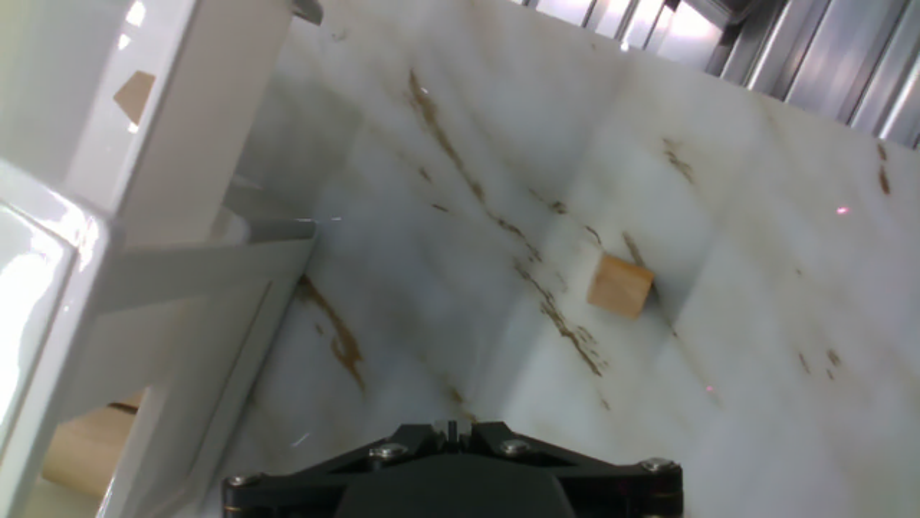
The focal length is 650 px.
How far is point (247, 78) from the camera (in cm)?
30.9
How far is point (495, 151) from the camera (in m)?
0.417
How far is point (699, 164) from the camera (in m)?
0.397
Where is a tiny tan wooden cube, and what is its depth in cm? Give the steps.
Position in the image: (621, 285)
Edges: (594, 277), (646, 297)
Apparent size = √((646 - 594)² + (297 - 277)²) = 56 px
Physical size ≈ 3.2 cm
Depth = focal length × physical size / apparent size = 650 × 3.2 / 56 = 37.1 cm
